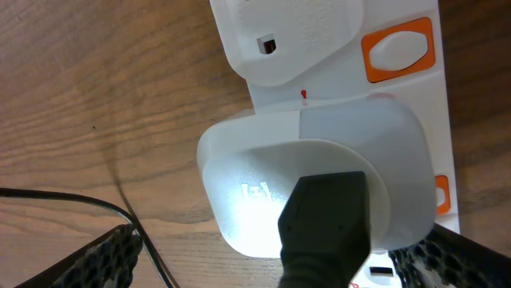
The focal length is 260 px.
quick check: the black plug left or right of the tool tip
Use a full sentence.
To grasp the black plug, the jaws have to slide right.
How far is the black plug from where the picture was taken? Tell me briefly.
The black plug sits 4.4 cm from the camera.
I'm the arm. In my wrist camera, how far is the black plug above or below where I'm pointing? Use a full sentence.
Looking through the wrist camera, the vertical separation between the gripper's forward line and the black plug is 4.0 cm up.
